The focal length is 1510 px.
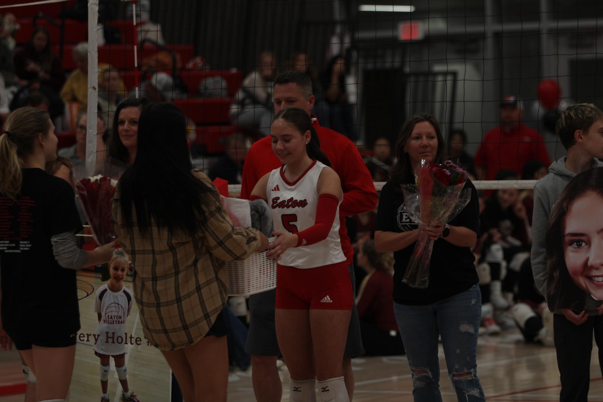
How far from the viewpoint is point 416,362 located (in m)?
8.05

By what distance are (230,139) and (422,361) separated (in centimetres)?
1023

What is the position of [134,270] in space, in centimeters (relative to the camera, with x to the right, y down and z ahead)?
(-74, 31, 669)

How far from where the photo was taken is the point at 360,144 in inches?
1014

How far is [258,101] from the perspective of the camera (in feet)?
65.0

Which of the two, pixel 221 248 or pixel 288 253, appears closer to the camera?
pixel 221 248

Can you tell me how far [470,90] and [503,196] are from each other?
10.3m

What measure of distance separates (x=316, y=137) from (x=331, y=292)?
3.34ft

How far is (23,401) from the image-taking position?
1145cm

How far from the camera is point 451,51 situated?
28156mm

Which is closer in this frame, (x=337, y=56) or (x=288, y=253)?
(x=288, y=253)

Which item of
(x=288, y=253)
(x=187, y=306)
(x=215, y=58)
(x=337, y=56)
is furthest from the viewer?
(x=215, y=58)

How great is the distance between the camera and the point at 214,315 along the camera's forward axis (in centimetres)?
662

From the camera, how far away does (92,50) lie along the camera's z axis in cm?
1066

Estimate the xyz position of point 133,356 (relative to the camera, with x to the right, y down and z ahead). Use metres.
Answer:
(-1.06, 0.98, 9.49)

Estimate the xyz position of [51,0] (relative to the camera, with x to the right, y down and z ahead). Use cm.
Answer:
(-199, -159, 1198)

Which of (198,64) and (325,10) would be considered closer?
(198,64)

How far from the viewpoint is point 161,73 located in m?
21.0

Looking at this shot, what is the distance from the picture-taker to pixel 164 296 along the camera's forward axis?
652 cm

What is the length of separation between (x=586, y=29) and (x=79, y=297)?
1866 centimetres

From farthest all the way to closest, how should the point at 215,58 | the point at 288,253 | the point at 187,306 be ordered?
1. the point at 215,58
2. the point at 288,253
3. the point at 187,306

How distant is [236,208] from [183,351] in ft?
2.31

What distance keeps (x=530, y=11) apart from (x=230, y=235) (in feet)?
71.5
